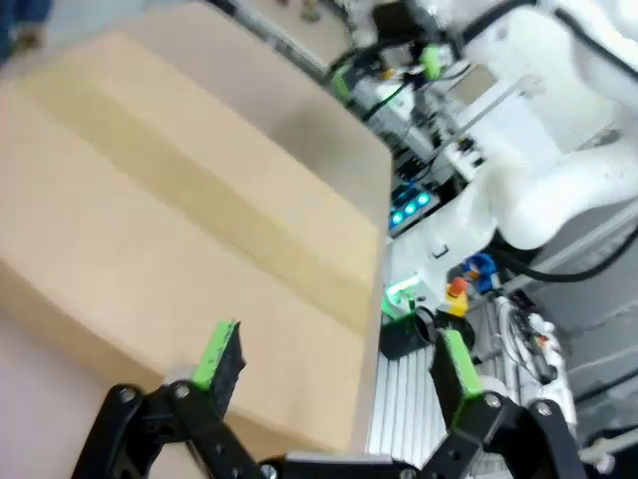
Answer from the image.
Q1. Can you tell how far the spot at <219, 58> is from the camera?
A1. Around 0.581 m.

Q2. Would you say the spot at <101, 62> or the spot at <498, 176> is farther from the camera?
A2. The spot at <498, 176>.

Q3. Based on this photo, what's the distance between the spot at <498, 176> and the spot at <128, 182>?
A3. Around 0.602 m.

